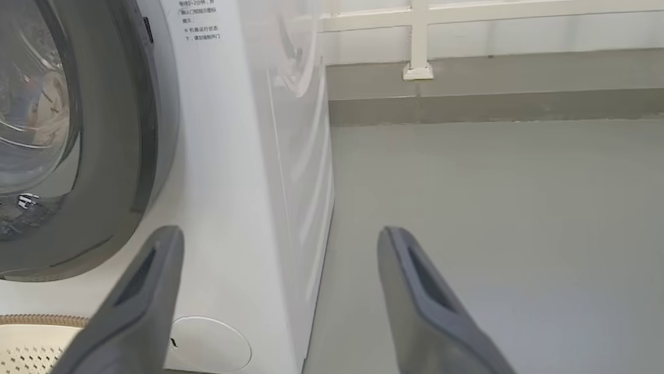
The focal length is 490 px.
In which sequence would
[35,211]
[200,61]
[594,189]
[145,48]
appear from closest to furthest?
1. [145,48]
2. [200,61]
3. [35,211]
4. [594,189]

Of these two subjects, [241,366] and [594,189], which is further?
[594,189]

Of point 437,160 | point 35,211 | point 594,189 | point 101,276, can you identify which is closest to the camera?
point 35,211

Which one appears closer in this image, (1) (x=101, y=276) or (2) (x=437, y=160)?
(1) (x=101, y=276)

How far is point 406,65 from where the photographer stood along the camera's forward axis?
4.217 ft

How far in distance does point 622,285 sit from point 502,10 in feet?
2.160

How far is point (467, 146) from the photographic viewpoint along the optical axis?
1.097 meters

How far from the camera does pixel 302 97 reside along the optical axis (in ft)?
1.871

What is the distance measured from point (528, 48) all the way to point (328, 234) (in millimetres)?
771

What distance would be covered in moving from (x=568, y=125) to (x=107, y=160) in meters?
1.034

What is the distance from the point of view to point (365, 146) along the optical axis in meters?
1.134

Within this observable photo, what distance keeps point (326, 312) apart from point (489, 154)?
539 mm

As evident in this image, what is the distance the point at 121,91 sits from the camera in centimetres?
34.6

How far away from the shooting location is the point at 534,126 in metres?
1.144

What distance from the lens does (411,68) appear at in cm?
120.7

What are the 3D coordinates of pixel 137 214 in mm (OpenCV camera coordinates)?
(-169, 24, 410)

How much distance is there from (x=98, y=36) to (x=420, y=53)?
3.155ft

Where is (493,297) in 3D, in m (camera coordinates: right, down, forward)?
(0.220, 0.152, 0.722)

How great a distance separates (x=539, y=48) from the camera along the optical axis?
126.5 centimetres

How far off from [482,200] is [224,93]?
2.131 feet

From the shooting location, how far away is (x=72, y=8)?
32.2 centimetres

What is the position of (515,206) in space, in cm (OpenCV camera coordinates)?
(31.4, 3.2, 90.1)
